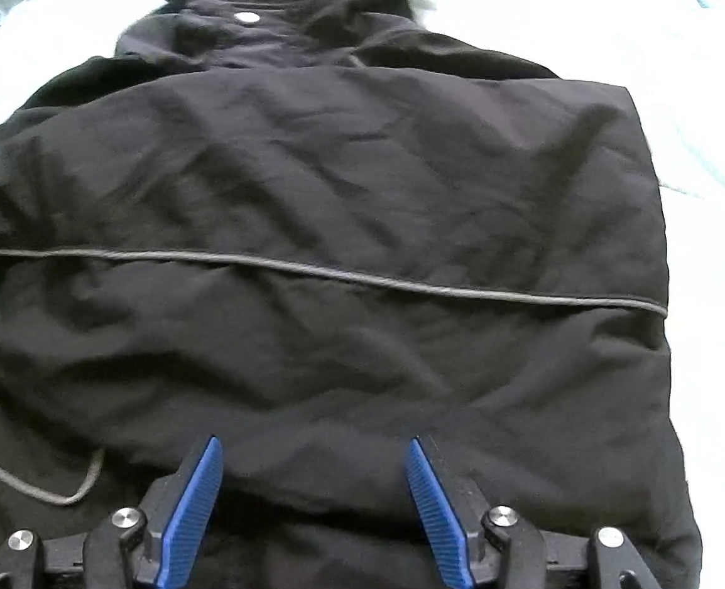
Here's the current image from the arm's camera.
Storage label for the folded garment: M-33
[request] i need the depth for the point at (363, 151)
I need it in centimeters.
[reply] 18.1 cm
[request] Depth-wise, which is further back, the black hooded jacket located at (293, 226) or the point at (172, 542)?
[reply] The black hooded jacket located at (293, 226)
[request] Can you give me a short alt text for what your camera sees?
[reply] A dark jacket with pale piping lies folded on a white surface in front of a gripper with blue-padded fingers.
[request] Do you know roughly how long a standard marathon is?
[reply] A standard marathon is about 42.2 kilometres, or 26.2 miles, long.
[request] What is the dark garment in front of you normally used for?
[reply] Wearing to keep warm
[request] From this vantage point, how far off is the point at (244, 527), in centimeters?
[reply] 12.0 cm
[request] What's the depth to the point at (388, 36), in centimeters?
[reply] 21.5 cm
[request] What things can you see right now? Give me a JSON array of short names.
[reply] ["dark jacket", "white surface", "gripper fingers with blue pads"]
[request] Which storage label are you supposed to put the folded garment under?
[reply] The folded garment should go under label M-33.
